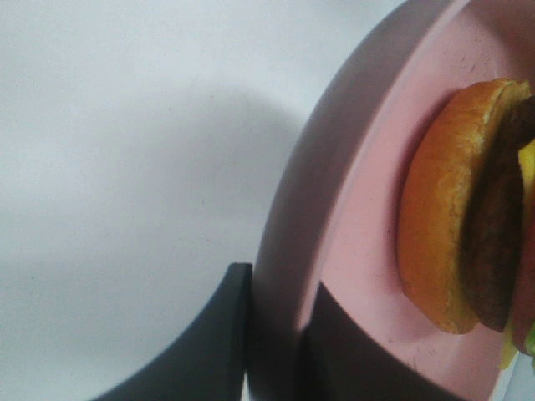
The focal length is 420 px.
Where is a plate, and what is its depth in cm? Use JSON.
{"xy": [368, 209], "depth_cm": 13.7}
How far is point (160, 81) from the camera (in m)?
0.246
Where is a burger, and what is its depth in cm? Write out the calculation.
Pixel: (443, 209)
Endpoints: (438, 327), (493, 80)
Size in pixels = sqrt((493 - 438)^2 + (327 - 80)^2) = 253 px
Physical size: about 8.7 cm
Distance = focal length * physical size / size in pixels = 420 * 8.7 / 253 = 14.4 cm
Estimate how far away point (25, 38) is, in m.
0.198
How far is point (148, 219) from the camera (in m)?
0.262
